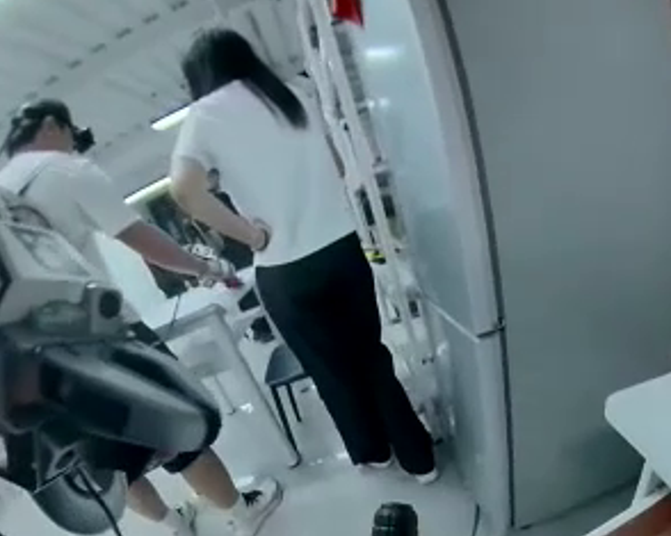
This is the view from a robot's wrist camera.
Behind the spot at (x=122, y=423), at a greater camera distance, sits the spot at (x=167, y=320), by 41.7 inches.
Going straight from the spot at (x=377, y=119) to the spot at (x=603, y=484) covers 47.1 inches.
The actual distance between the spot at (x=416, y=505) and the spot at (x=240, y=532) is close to 26.3 inches.
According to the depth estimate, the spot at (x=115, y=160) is 172.3 inches from the camera.
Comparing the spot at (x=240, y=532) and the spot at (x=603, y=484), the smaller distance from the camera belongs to the spot at (x=603, y=484).
